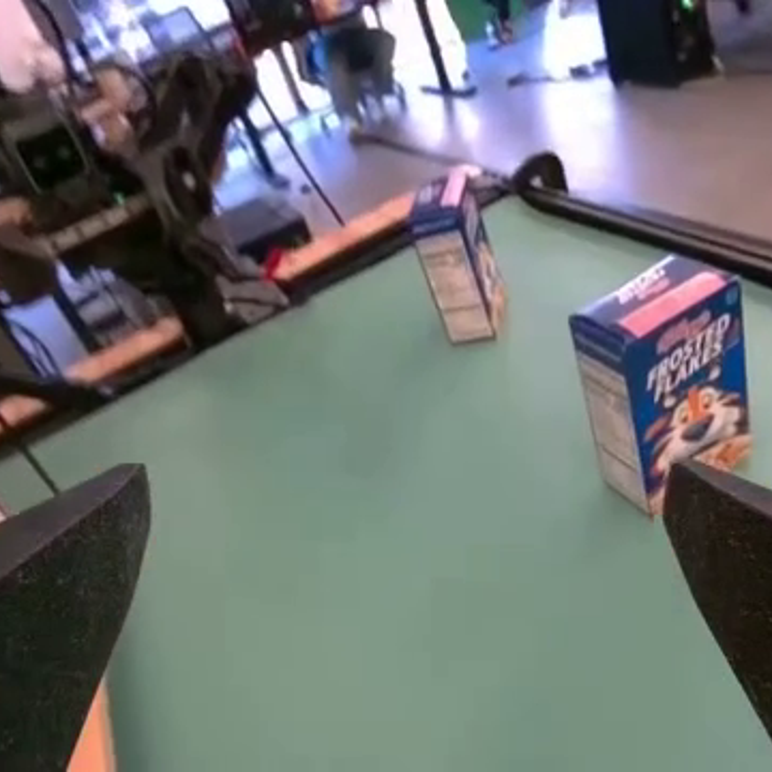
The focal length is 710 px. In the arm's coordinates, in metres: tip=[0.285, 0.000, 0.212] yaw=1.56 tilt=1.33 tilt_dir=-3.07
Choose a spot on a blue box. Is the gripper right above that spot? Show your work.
Blue box: at (659, 331)
Spot straight below the gripper: below the image
Error right in the image ≈ 0.092 m
Error up in the image ≈ 0.201 m
Image right, in the arm's axes = (cos(yaw), sin(yaw)) = (cos(1.56), sin(1.56)) = (0.011, 1.000)
Image up, in the arm's axes = (-sin(yaw), cos(yaw)) = (-1.000, 0.011)
Move = error right × image right + error up × image up = 0.092 × (0.011, 1.000) + 0.201 × (-1.000, 0.011) = (-0.200, 0.094) m
New position = tip + move = (0.285, 0.000) + (-0.200, 0.094) = (0.085, 0.094) m
Distance to move = √((-0.200)² + 0.094²) = 0.221 m
Lined up (within 0.02 m)? 0.221 ≥ 0.02, so no
